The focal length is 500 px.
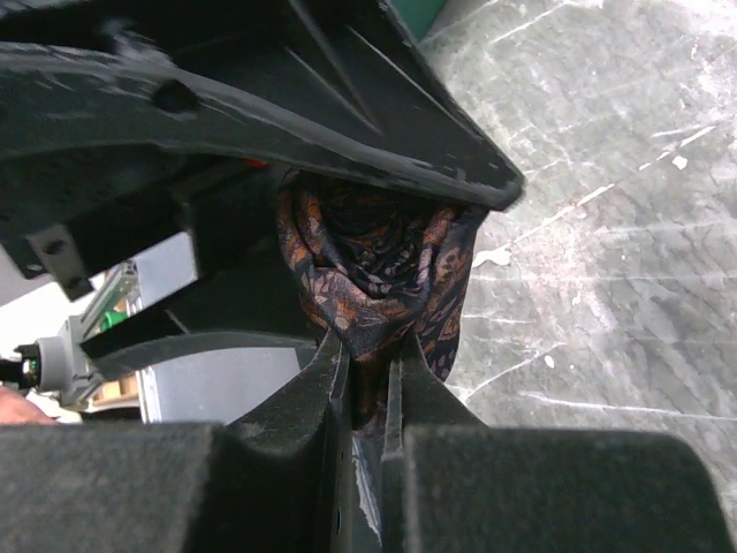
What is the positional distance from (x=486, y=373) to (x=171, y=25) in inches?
12.11

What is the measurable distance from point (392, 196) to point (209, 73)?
5.3 cm

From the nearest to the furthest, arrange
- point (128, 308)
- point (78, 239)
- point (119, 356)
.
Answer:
point (78, 239) < point (119, 356) < point (128, 308)

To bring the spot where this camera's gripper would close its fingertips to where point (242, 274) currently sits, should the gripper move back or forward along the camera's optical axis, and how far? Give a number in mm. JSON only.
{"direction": "forward", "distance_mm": 54}

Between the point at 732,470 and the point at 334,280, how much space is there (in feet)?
0.84

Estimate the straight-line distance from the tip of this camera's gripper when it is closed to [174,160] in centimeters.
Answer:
8.0

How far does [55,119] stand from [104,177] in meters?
0.04

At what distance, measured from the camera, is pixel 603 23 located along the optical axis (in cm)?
30.1

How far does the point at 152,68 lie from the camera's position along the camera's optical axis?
0.314ft

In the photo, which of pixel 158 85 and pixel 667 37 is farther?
pixel 667 37

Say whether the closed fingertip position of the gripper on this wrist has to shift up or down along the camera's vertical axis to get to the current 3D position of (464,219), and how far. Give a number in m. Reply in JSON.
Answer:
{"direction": "up", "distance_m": 0.032}

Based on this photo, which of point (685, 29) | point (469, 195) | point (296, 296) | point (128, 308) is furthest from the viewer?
point (128, 308)

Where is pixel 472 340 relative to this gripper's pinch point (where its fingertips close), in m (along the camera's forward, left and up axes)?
(0.219, -0.075, -0.029)

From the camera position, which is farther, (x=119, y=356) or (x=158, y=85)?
(x=119, y=356)

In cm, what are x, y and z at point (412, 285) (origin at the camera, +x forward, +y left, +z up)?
(11.5, -1.0, -0.2)

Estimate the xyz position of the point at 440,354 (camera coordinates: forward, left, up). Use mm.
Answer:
(138, -20, -22)

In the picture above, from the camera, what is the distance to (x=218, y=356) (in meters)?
0.65

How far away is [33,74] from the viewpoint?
8.9 centimetres

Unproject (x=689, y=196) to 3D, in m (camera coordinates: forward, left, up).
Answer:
(0.265, -0.178, 0.044)

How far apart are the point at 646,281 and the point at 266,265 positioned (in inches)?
8.50

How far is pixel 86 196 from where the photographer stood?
0.446ft

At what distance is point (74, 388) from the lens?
0.99 metres

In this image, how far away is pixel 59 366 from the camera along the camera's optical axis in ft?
3.22

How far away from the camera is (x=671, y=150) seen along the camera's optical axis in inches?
10.69

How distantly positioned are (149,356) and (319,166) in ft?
0.38

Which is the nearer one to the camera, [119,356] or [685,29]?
[119,356]

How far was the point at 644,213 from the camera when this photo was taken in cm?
28.2
